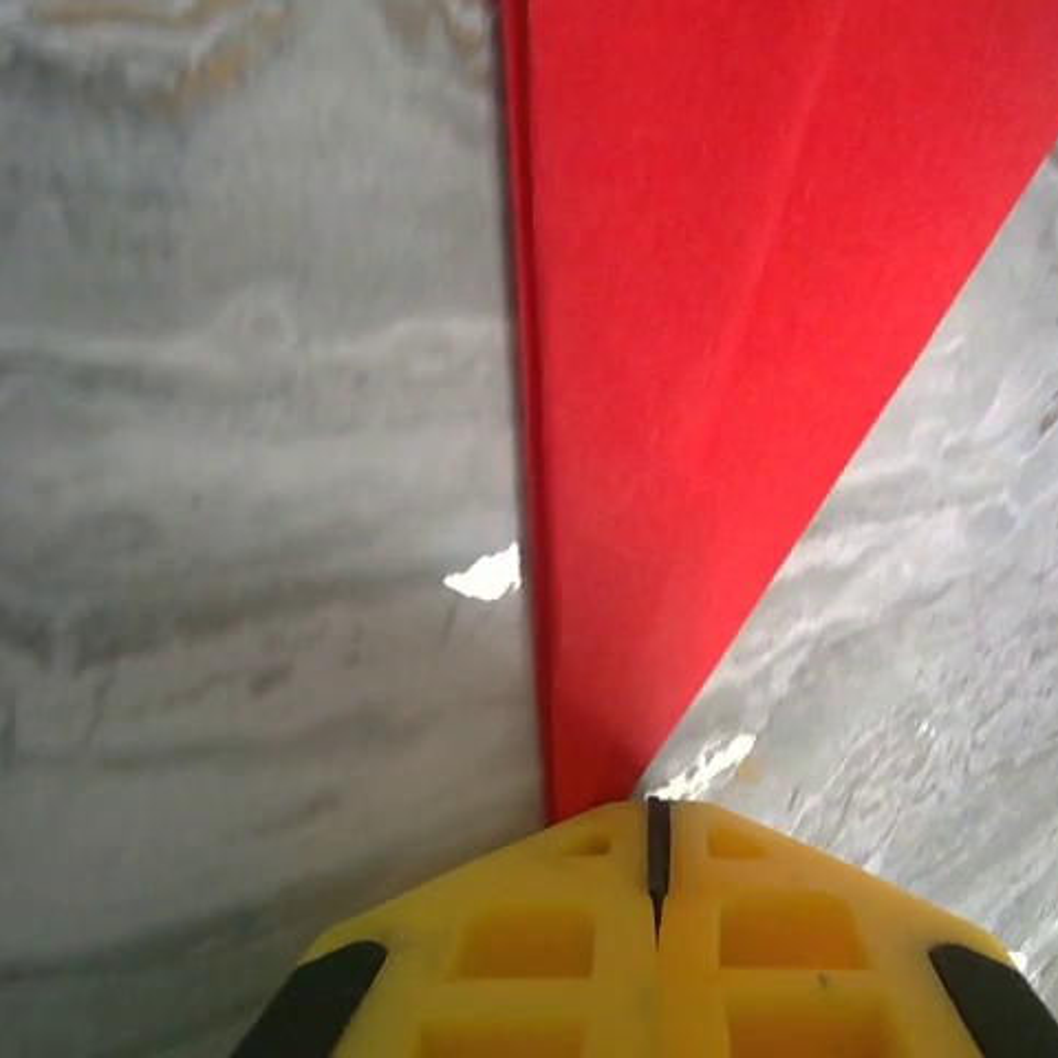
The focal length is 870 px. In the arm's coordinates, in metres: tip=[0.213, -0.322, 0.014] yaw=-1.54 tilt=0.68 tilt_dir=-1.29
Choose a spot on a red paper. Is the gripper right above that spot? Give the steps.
Red paper: pixel (697, 333)
Where the gripper would land: (642, 844)
Error right in the picture: about 0.006 m
Error up in the picture: about 0.055 m
Picture right, in the arm's axes = (cos(yaw), sin(yaw)) = (cos(-1.54), sin(-1.54)) = (0.031, -1.000)
Picture up, in the arm's axes = (-sin(yaw), cos(yaw)) = (1.000, 0.031)
Move = error right * picture right + error up * picture up = 0.006 * (0.031, -1.000) + 0.055 * (1.000, 0.031) = (0.055, -0.004) m
New position = tip + move = (0.213, -0.322) + (0.055, -0.004) = (0.268, -0.326) m
Distance to move = sqrt(0.055^2 + (-0.004)^2) = 0.055 m
Lined up (within 0.02 m)? 0.055 >= 0.02, so no
